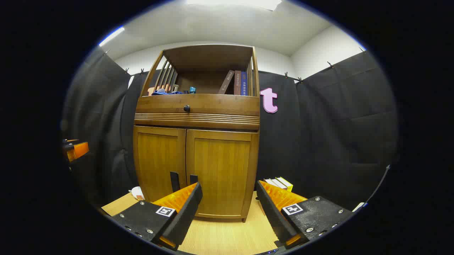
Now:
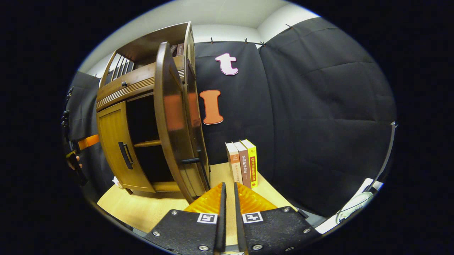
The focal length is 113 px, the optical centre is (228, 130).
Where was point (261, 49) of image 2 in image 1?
[297, 86]
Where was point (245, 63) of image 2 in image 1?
[284, 102]
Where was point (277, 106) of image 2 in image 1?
[305, 146]
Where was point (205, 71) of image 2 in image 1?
hidden
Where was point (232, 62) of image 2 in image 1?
[273, 99]
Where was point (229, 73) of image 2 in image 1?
[269, 111]
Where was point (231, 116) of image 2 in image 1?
[266, 153]
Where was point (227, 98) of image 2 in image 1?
[265, 136]
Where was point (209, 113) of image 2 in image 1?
hidden
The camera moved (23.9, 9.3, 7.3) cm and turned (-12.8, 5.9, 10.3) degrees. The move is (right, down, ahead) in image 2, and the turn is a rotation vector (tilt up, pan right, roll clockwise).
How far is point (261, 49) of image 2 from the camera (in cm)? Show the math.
Match in image 1: (297, 86)
Lens distortion: too large to triangulate
Estimated depth: about 101.6 cm
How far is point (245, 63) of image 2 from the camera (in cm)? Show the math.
Match in image 1: (284, 102)
Lens distortion: too large to triangulate
Estimated depth: about 99.2 cm
